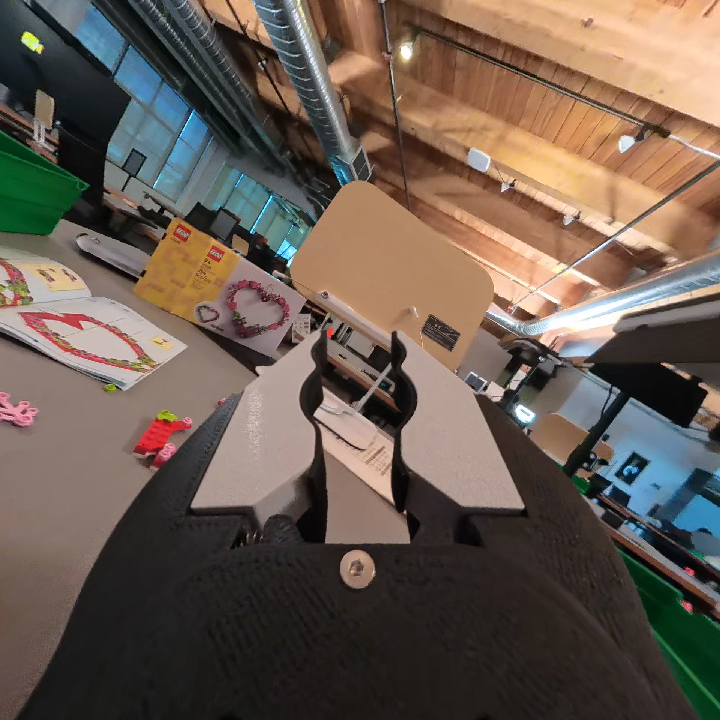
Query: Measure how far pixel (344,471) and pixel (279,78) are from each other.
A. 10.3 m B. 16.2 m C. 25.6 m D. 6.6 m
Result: D.
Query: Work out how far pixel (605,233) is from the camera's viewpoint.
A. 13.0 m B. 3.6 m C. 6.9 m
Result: B.
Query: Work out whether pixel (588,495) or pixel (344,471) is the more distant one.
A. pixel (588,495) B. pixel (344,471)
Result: A.
